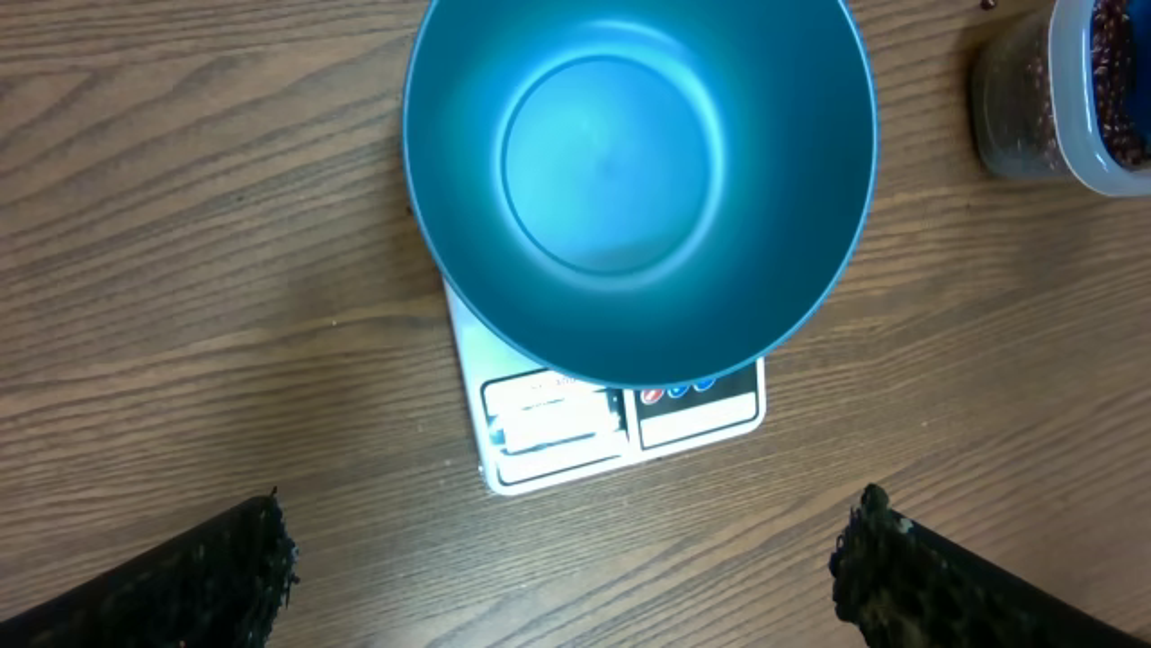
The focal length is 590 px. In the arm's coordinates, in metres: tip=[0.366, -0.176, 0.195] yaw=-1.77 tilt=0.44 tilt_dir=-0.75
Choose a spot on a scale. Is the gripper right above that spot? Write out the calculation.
Scale: pixel (565, 429)
Spot straight below the gripper: (481, 366)
Gap right in the picture ≈ 0.040 m
Gap up in the picture ≈ -0.034 m
Picture right, in the arm's axes = (cos(yaw), sin(yaw)) = (cos(-1.77), sin(-1.77)) = (-0.198, -0.980)
Picture up, in the arm's axes = (-sin(yaw), cos(yaw)) = (0.980, -0.198)
Move = gap right × picture right + gap up × picture up = 0.040 × (-0.198, -0.980) + (-0.034) × (0.980, -0.198) = (-0.041, -0.032) m
Goal = tip + move = (0.366, -0.176) + (-0.041, -0.032) = (0.325, -0.208) m
Length of the move = √((-0.041)² + (-0.032)²) = 0.052 m
Lined up (within 0.02 m)? 0.052 ≥ 0.02, so no
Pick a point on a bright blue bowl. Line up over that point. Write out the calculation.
Bright blue bowl: pixel (641, 134)
Spot straight below the gripper: (481, 366)
Gap right in the picture ≈ 0.070 m
Gap up in the picture ≈ 0.105 m
Picture right, in the arm's axes = (cos(yaw), sin(yaw)) = (cos(-1.77), sin(-1.77)) = (-0.198, -0.980)
Picture up, in the arm's axes = (-sin(yaw), cos(yaw)) = (0.980, -0.198)
Move = gap right × picture right + gap up × picture up = 0.070 × (-0.198, -0.980) + 0.105 × (0.980, -0.198) = (0.089, -0.089) m
Goal = tip + move = (0.366, -0.176) + (0.089, -0.089) = (0.455, -0.265) m
Length of the move = √(0.089² + (-0.089)²) = 0.126 m
Lined up already (within 0.02 m)? 0.126 ≥ 0.02, so no
